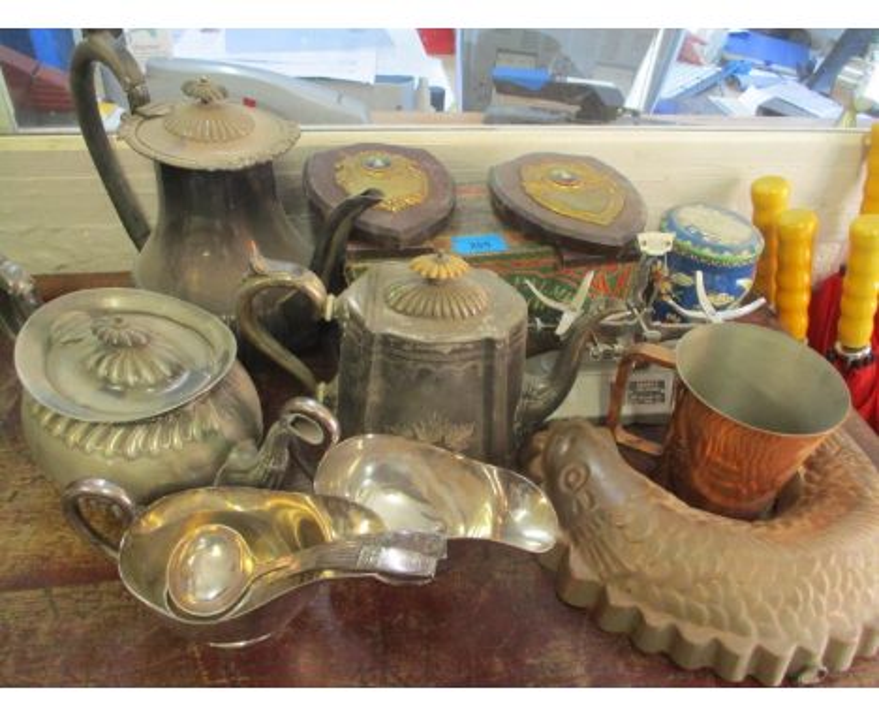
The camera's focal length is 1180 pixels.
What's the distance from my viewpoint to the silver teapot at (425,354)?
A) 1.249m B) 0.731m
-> B)
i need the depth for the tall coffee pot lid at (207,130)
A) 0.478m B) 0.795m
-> B)
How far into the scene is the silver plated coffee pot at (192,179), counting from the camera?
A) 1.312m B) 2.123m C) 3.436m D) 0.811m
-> D)
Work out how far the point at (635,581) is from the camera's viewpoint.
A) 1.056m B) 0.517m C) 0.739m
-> C)
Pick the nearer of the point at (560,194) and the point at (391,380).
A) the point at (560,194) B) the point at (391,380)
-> B)
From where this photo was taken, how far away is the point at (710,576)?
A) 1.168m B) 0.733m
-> B)
